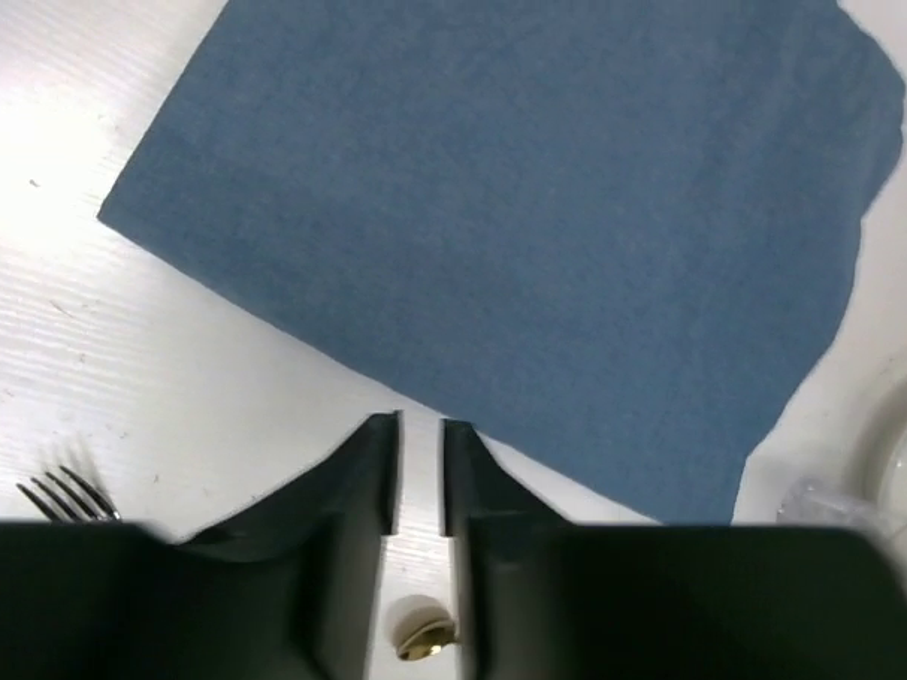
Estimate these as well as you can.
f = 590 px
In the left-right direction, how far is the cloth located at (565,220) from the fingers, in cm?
8.0 centimeters right

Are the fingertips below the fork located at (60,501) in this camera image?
No

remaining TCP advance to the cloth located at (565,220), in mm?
About 213 millimeters

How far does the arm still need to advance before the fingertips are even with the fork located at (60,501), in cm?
About 4.7 centimeters

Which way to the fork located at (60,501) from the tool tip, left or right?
Left

